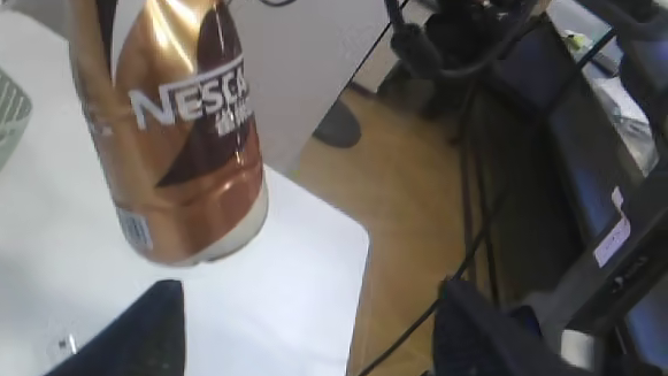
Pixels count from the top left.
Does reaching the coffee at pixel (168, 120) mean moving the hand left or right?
That's left.
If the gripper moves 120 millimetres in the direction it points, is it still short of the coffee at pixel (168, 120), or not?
No.
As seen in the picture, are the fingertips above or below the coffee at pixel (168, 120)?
In the picture, the fingertips are below the coffee at pixel (168, 120).
